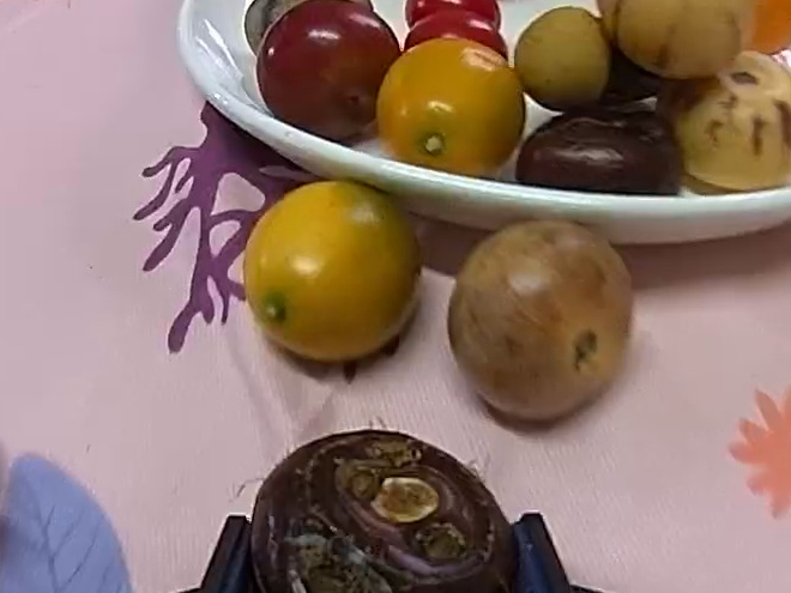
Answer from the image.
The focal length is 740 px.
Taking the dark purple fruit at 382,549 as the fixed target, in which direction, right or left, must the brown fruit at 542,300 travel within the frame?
Left
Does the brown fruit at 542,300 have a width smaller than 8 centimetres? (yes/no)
Yes
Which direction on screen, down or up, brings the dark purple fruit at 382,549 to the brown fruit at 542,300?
Up
